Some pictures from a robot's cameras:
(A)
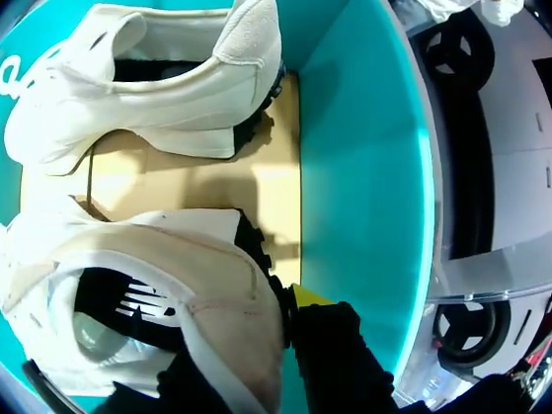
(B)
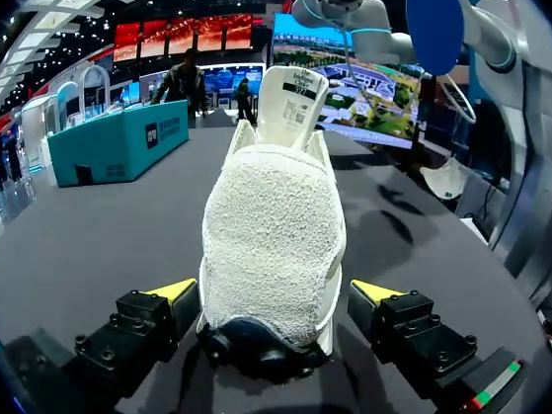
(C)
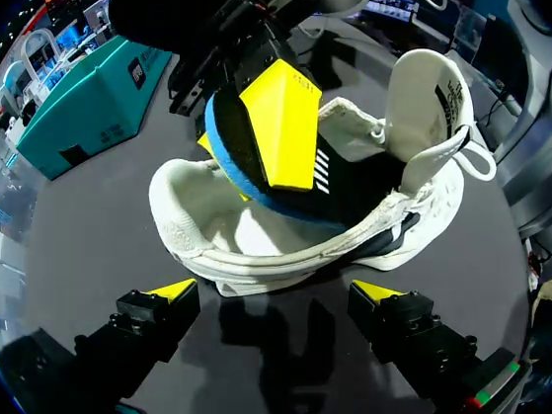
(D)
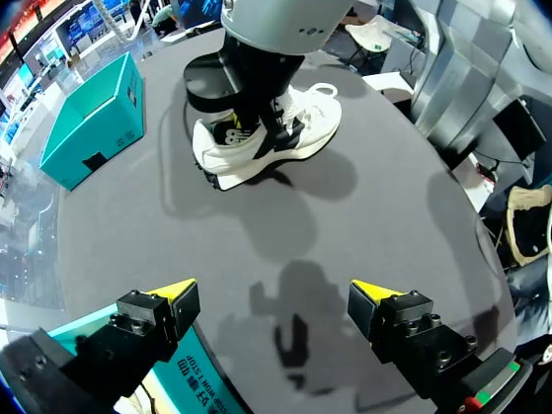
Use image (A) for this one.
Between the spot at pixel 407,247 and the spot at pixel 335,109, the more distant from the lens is the spot at pixel 335,109.
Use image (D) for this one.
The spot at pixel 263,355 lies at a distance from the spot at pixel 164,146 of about 18 in.
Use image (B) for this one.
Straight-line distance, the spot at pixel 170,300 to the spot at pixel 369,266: 7 in.
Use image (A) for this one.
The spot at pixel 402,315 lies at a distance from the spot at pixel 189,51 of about 9 in.
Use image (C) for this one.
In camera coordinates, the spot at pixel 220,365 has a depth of 6 in.
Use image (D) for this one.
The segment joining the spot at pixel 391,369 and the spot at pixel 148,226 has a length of 20 in.
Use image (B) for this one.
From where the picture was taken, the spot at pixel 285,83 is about 7 in away.
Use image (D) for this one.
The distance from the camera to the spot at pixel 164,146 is 16 in.
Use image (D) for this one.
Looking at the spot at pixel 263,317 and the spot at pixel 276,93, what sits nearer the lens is the spot at pixel 276,93.
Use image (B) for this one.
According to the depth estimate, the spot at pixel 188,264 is 7 in from the camera.
